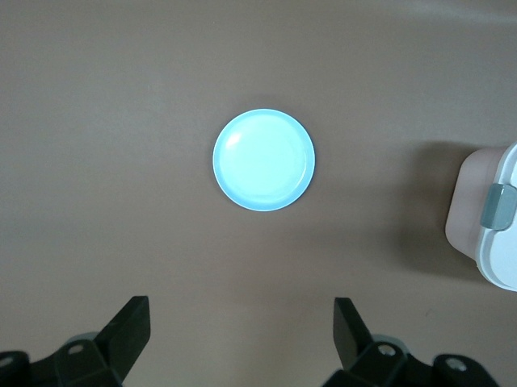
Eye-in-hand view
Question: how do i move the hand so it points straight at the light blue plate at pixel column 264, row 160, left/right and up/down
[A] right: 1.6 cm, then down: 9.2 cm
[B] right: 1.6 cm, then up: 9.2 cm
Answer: B

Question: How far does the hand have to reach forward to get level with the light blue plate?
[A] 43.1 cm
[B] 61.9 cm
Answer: A

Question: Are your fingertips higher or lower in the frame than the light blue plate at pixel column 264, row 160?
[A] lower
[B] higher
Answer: A

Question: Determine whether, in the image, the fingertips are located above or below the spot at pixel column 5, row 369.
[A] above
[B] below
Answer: A

